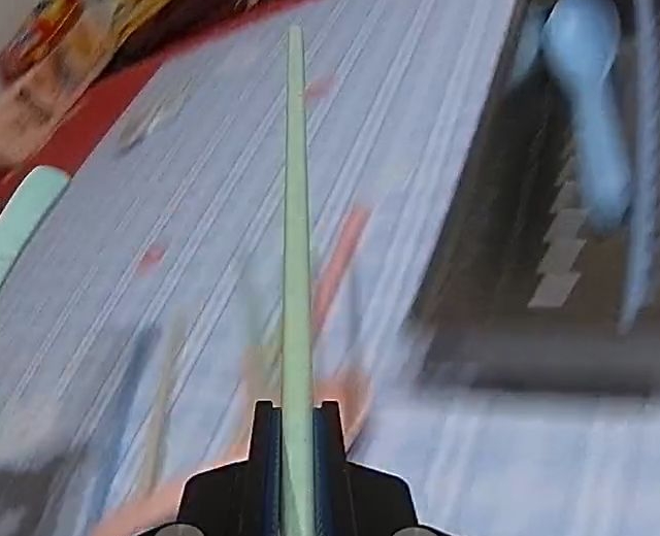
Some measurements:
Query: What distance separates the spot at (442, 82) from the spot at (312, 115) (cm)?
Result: 9.6 centimeters.
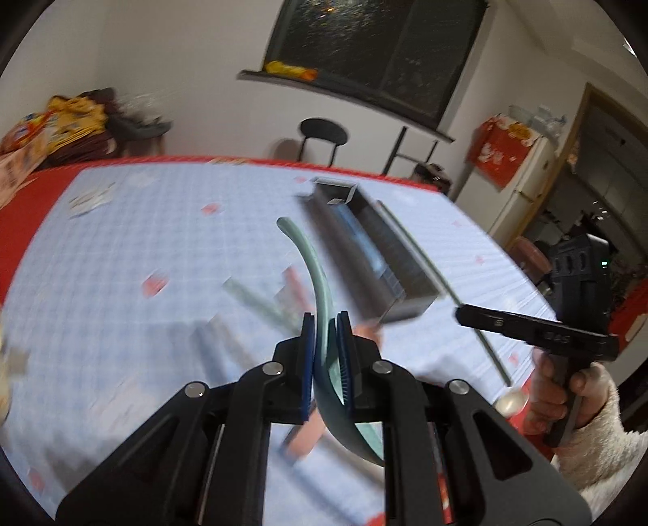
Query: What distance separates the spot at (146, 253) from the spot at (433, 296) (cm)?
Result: 35.2 centimeters.
